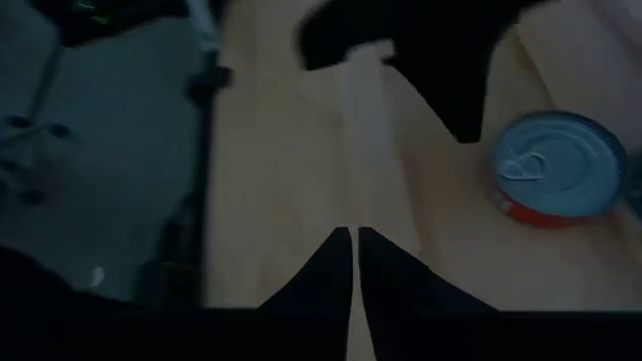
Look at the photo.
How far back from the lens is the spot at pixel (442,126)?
Close to 30.0 cm.

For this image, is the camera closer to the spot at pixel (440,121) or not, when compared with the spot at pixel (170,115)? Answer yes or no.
Yes

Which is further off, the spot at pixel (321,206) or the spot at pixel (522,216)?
The spot at pixel (321,206) is further.

